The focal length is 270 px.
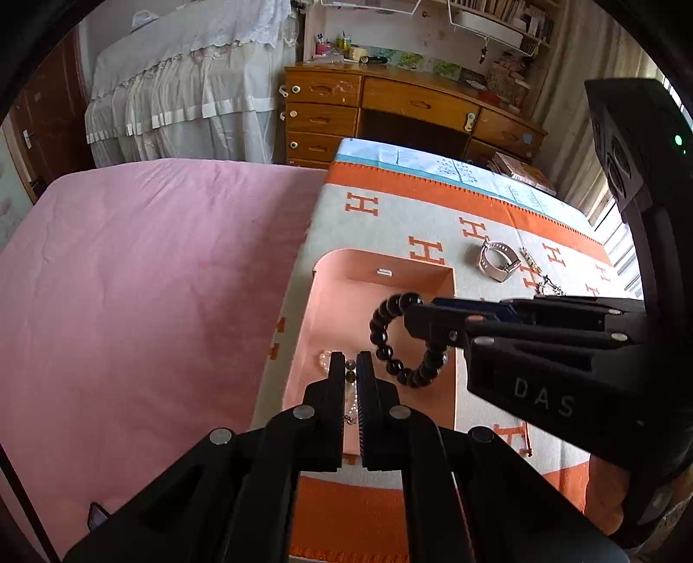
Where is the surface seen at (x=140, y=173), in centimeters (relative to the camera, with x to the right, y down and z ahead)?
(-67.2, -39.5, 61.6)

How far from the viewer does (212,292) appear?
0.414 metres

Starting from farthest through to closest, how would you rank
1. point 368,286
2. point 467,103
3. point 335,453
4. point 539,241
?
1. point 467,103
2. point 539,241
3. point 368,286
4. point 335,453

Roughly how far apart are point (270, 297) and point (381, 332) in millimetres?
276

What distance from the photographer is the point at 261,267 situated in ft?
1.477

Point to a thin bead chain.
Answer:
(350,376)

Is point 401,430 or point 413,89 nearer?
point 401,430

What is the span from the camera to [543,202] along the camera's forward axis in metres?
0.463

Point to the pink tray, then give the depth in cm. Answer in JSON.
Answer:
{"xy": [377, 264], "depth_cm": 26.0}

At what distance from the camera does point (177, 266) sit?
43.6 cm

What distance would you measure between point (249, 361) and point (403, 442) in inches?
13.06

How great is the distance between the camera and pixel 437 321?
12.4cm

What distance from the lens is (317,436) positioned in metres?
0.073

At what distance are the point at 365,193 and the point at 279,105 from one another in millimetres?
1034

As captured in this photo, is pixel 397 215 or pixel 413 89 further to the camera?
pixel 413 89

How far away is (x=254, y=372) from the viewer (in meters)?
0.349

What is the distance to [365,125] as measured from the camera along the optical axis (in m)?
1.080

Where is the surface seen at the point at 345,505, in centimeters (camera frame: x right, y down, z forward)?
(0.0, 17.2, 16.7)

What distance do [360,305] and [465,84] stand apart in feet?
5.061
